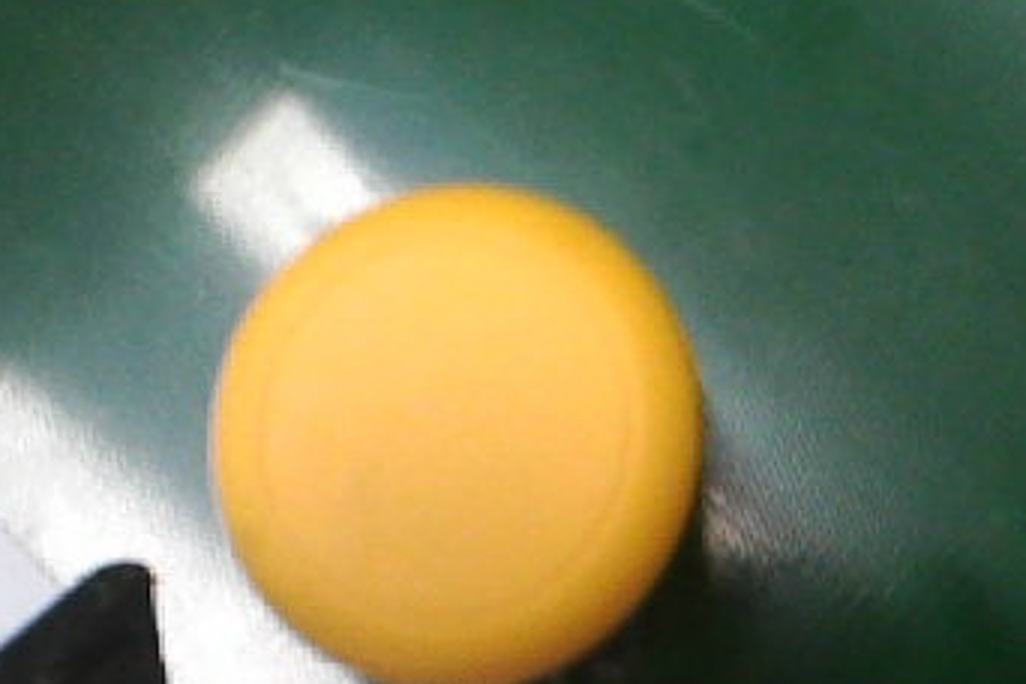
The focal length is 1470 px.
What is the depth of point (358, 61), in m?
0.198
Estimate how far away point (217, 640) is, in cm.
18.2
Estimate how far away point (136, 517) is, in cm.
18.6
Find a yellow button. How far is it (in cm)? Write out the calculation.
Location: (457, 421)
Endpoints: (280, 607), (643, 271)
Size in pixels = √((643 − 280)² + (607 − 271)²) = 495 px
Physical size ≈ 3.9 cm
Depth = focal length × physical size ÷ size in pixels = 1470 × 3.9 ÷ 495 = 11.6 cm
